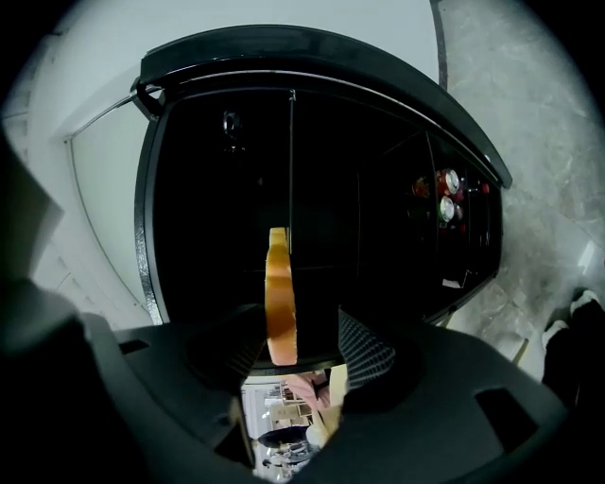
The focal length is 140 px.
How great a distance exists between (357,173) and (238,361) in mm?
412

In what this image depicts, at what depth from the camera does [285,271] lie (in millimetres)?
106

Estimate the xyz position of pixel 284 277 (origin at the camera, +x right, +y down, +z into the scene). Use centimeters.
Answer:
(-1.2, 2.9, 10.1)

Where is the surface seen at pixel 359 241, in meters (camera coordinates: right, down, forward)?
(0.169, 0.011, 0.388)

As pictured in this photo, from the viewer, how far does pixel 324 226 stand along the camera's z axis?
1.240ft

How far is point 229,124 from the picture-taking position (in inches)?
5.69

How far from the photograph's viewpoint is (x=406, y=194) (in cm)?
33.2

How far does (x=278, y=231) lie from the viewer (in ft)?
0.570

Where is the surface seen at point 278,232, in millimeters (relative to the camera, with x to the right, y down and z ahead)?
(-27, -7, 172)

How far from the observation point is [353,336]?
7.6 cm

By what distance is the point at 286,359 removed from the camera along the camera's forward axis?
0.297 feet

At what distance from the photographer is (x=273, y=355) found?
91mm

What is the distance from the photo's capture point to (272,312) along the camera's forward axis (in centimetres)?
8.4
